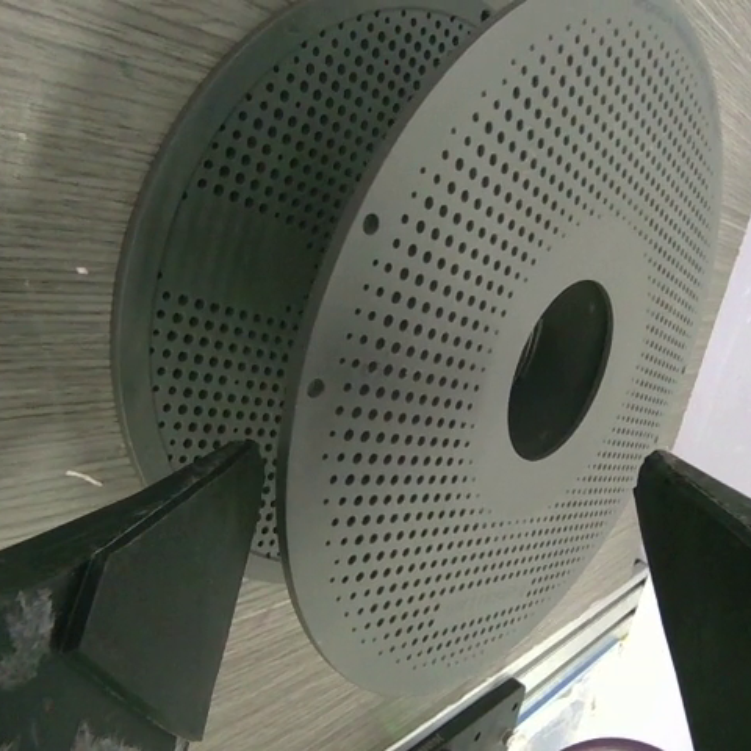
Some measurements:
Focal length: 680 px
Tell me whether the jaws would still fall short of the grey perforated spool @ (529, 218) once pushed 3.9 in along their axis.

no

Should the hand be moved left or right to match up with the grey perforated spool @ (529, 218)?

right

